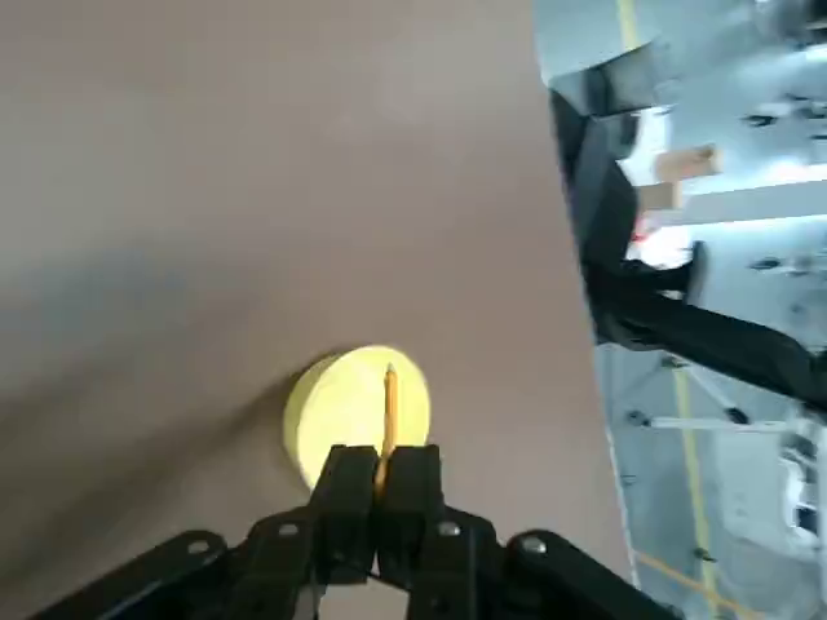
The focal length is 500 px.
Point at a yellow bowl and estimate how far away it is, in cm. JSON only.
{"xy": [337, 399], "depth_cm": 39.8}
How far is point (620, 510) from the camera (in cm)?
74.0
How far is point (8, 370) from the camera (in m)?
0.263
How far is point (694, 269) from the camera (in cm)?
117.9
